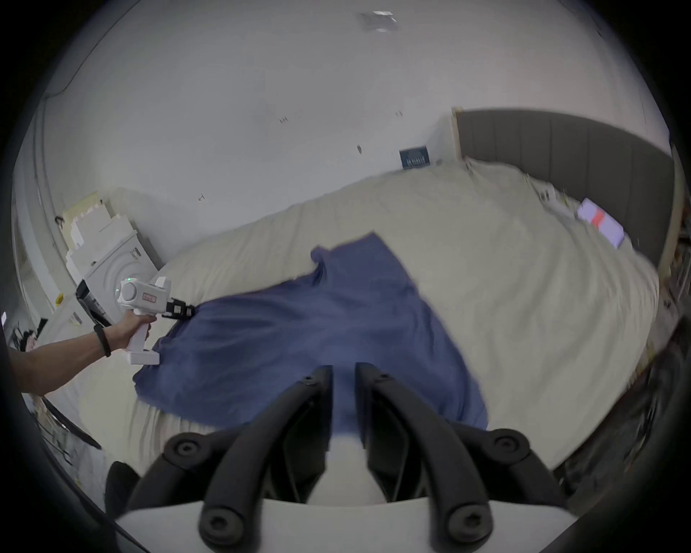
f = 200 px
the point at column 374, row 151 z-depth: 994 millimetres
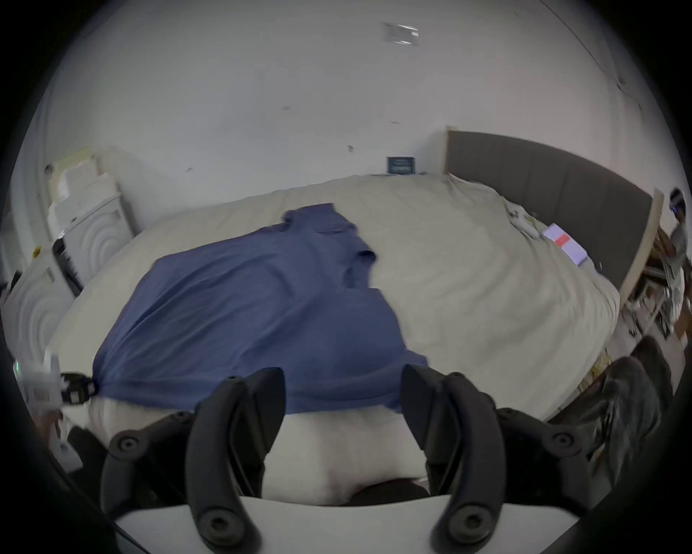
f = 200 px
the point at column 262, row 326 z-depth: 276 millimetres
